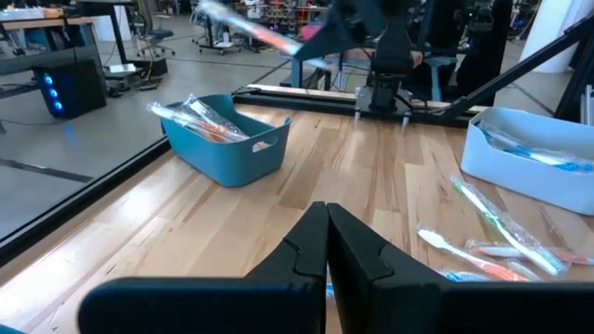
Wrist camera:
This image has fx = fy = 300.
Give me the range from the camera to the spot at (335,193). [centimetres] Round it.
43 centimetres
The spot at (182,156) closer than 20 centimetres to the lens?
No
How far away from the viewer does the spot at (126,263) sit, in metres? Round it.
0.31 metres
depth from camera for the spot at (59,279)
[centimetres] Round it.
29 centimetres
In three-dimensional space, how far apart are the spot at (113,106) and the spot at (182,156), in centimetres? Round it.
344 centimetres
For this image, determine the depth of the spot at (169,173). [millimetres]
468 millimetres
